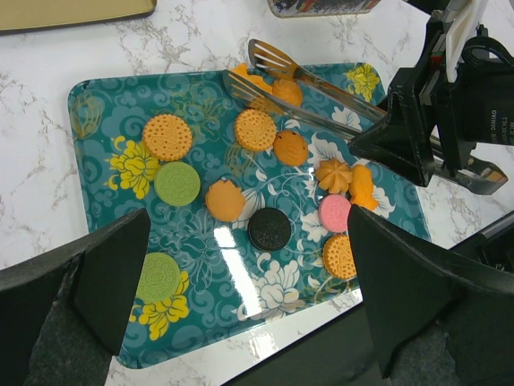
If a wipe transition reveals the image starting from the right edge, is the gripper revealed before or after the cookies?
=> before
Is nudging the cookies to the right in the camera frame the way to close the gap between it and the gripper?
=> yes
